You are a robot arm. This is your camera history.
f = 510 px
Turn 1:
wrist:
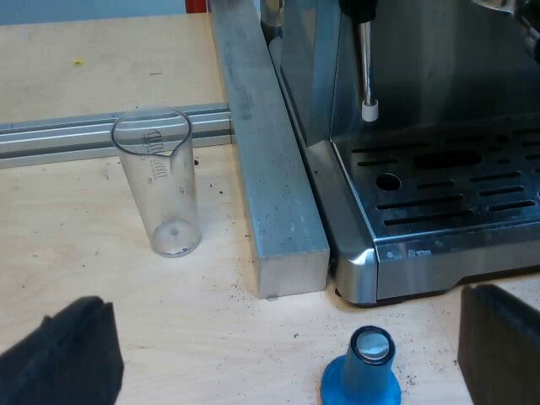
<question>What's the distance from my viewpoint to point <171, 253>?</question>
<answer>40.4 cm</answer>
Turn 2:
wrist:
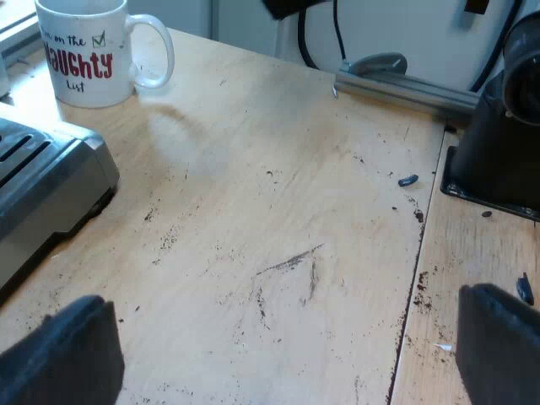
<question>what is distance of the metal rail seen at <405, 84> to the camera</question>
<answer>58.4 cm</answer>
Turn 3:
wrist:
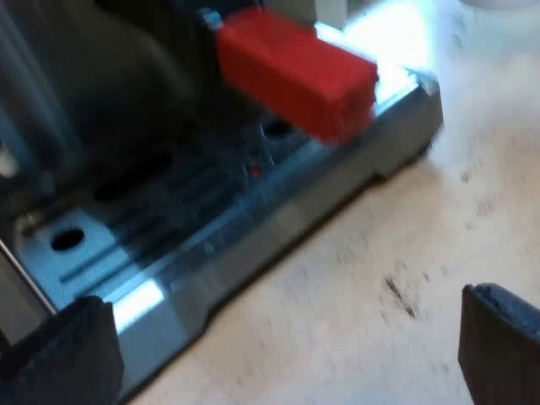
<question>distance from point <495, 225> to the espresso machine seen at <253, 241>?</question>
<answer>16.8 cm</answer>
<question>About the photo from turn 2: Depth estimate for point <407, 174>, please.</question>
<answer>49.6 cm</answer>
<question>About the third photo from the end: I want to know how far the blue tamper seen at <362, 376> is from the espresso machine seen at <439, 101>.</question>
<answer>24.1 cm</answer>
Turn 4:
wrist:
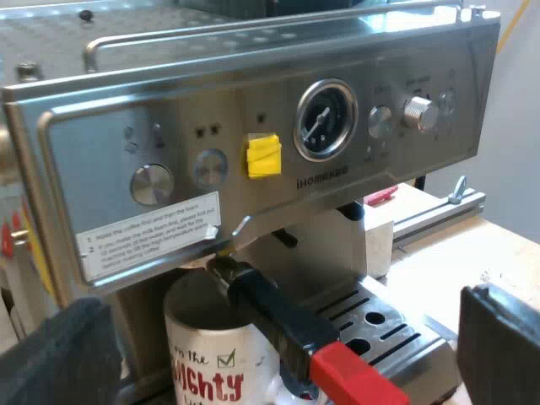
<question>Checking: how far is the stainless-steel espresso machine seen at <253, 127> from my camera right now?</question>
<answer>25.4 cm</answer>
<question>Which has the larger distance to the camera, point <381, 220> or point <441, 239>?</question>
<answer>point <441, 239></answer>
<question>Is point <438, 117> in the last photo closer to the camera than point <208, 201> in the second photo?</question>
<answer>yes</answer>
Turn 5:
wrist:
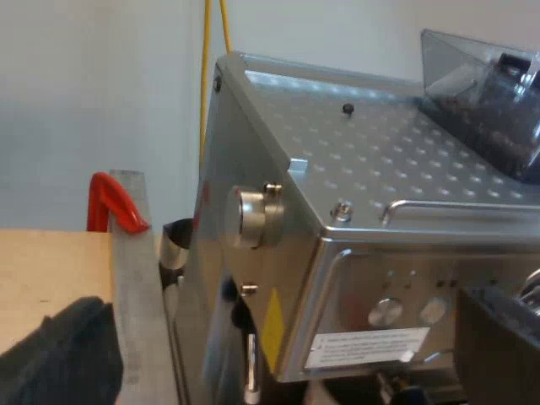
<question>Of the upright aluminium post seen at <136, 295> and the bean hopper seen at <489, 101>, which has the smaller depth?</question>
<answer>the bean hopper</answer>
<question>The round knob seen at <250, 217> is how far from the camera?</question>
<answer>29.7 cm</answer>
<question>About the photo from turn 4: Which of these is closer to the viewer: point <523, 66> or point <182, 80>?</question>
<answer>point <182, 80></answer>
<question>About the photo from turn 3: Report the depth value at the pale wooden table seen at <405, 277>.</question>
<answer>32.1 cm</answer>
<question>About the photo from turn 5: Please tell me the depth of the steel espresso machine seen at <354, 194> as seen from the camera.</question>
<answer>26.3 cm</answer>
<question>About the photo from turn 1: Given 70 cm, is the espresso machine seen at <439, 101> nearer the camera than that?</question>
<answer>yes</answer>
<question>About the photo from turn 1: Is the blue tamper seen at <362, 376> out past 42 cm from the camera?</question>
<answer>no</answer>
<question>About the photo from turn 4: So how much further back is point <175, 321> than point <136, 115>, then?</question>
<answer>12.3 cm</answer>
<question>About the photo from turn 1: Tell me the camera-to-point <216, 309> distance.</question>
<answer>37.4 cm</answer>
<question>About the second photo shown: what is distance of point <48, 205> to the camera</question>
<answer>34.8 cm</answer>
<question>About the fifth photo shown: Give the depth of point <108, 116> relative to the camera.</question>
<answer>96.0 cm</answer>
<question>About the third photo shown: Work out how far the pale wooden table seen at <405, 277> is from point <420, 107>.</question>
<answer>12.5 cm</answer>
